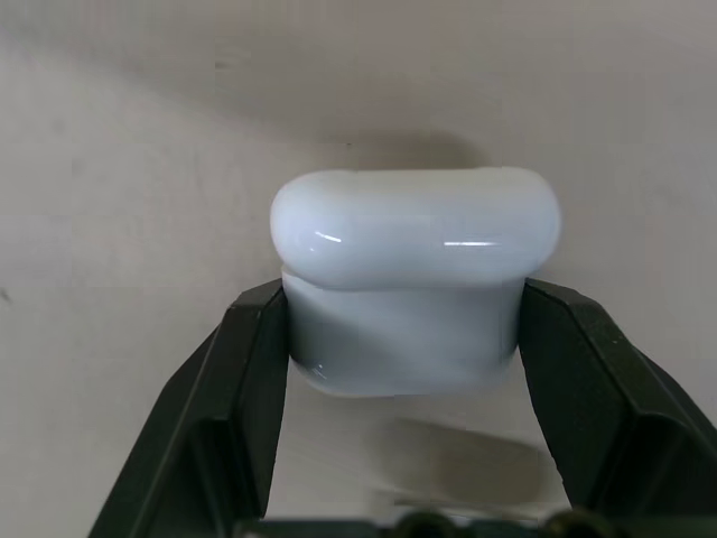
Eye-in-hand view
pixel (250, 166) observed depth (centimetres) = 9.1
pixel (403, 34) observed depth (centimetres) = 8.7
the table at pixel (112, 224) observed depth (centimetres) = 9.5
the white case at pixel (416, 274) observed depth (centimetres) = 7.7
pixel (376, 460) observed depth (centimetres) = 9.8
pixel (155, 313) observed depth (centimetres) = 9.5
